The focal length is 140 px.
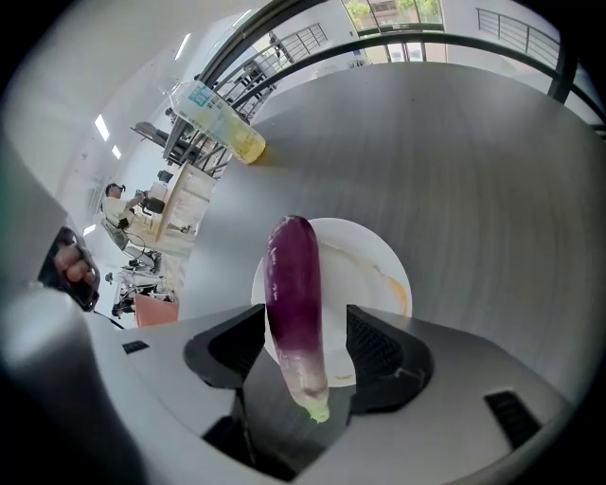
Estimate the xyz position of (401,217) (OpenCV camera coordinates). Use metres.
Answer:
(0.090, -0.019, 0.117)

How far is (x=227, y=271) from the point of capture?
8.47 inches

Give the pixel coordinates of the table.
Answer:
[473,171]

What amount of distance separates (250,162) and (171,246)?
7.025ft

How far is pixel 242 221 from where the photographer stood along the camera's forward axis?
22.6 centimetres

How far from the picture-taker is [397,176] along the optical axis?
12.6 cm

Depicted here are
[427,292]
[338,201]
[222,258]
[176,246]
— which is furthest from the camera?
[176,246]

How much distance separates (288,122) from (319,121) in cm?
8.3

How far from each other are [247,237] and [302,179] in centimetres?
11.8

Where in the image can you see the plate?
[381, 276]

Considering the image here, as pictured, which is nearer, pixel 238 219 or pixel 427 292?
pixel 427 292

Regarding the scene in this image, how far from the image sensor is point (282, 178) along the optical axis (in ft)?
0.678

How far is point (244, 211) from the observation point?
230mm

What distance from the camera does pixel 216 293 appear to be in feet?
0.716

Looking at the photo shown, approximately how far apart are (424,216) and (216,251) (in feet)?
1.022

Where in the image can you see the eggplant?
(294, 285)

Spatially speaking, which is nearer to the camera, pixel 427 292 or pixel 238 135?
pixel 427 292

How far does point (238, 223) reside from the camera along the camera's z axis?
231 millimetres

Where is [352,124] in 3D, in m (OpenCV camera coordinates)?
(0.070, -0.164, 0.170)

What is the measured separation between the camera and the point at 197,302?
9.68 inches
